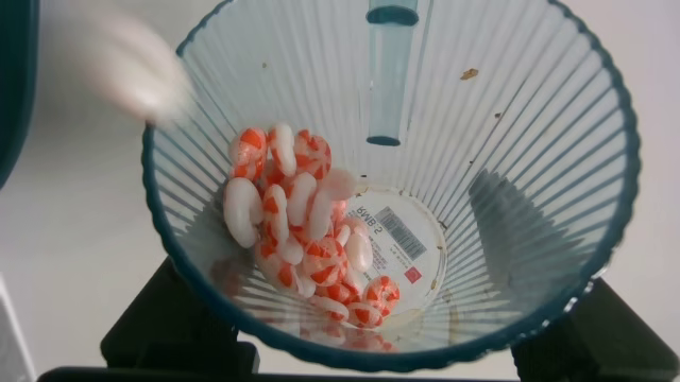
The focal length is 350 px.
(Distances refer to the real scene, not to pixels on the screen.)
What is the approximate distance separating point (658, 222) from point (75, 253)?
44.2cm

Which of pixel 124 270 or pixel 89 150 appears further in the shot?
pixel 124 270

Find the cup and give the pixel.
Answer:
(510,181)

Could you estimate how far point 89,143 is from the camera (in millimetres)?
222

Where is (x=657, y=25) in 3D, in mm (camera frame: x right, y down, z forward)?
(185, -98, 198)

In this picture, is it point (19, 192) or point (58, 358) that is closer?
point (19, 192)

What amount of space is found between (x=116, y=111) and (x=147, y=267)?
13.5 centimetres

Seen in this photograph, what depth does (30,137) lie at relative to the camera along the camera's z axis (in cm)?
21.2

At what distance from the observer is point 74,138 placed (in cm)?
21.7

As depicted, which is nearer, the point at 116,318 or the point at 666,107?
the point at 666,107

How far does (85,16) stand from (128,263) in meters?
0.184

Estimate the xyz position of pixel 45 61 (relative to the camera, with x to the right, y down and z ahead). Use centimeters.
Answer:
(-16.4, -7.5, 19.2)

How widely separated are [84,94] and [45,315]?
21.2 cm

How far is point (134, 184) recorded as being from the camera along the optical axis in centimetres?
24.4

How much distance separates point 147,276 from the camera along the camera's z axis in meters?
0.290

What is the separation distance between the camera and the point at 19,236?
0.248 m

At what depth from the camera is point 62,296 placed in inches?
11.25

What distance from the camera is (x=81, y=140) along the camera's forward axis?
0.719 feet
